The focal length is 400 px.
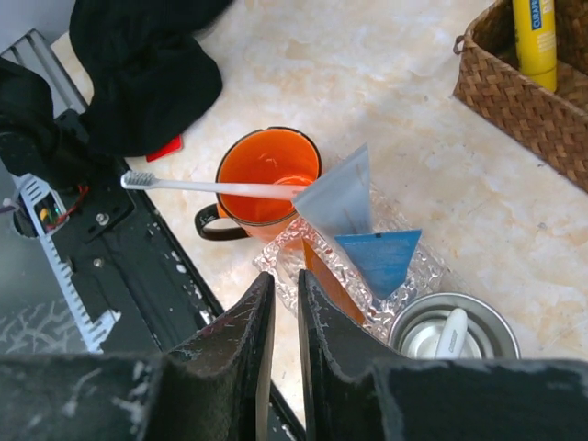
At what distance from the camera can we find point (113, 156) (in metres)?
0.471

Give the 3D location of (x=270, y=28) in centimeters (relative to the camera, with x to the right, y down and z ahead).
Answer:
(-2.9, -23.9, 49.5)

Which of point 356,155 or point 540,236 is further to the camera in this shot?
point 540,236

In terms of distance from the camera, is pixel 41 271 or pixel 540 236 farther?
pixel 41 271

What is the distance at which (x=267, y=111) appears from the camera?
1.484 ft

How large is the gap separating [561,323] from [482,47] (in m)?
0.257

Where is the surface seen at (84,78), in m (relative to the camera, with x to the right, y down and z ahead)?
(-0.294, -0.199, 0.556)

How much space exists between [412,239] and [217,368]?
6.55 inches

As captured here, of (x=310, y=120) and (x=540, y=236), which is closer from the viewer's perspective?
(x=540, y=236)

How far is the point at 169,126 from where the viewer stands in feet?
1.547

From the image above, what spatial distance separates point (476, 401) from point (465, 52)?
0.372 m

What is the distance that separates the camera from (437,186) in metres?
0.370

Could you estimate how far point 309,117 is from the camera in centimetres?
43.5

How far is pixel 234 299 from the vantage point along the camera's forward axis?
1.263 feet

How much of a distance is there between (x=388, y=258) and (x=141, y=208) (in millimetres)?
316

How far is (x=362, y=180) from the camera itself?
226mm

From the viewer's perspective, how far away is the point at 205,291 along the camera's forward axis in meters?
0.399

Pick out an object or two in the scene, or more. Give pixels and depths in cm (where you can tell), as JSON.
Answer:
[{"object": "blue tube", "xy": [380, 257], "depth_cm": 23.3}, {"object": "grey tube", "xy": [339, 197], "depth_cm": 22.3}, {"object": "orange mug", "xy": [265, 165], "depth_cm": 36.3}, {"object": "orange tube", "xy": [332, 287]}, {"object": "white toothbrush", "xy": [210, 186], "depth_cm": 31.7}, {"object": "steel cup", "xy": [495, 329], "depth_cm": 24.5}]
